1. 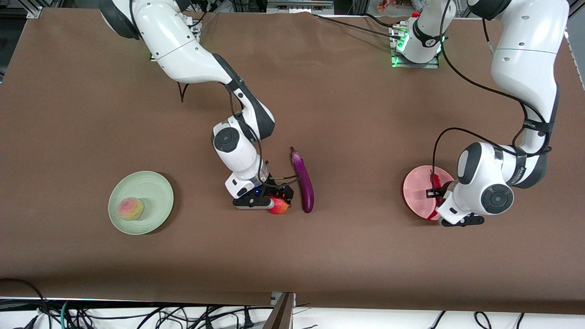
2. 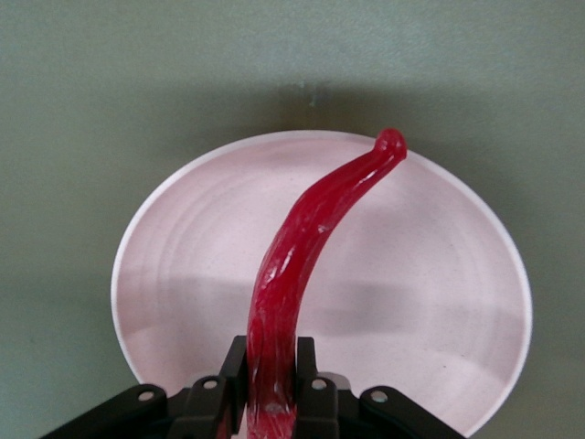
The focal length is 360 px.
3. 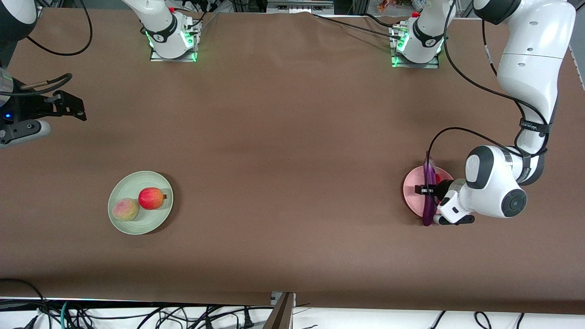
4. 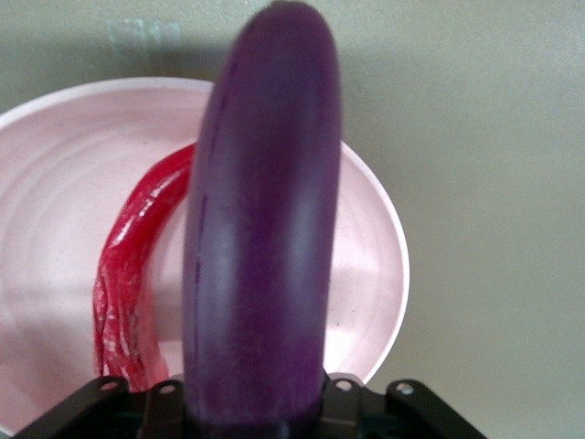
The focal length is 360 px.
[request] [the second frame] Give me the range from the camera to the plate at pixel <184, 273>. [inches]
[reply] 7.4 inches.
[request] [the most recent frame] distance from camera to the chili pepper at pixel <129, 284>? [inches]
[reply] 5.9 inches.
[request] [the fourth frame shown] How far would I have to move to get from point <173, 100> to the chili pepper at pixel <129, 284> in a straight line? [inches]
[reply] 3.1 inches.
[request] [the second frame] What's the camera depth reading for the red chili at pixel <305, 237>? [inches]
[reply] 4.9 inches.
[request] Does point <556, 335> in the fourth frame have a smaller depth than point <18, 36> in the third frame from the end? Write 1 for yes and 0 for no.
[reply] 0
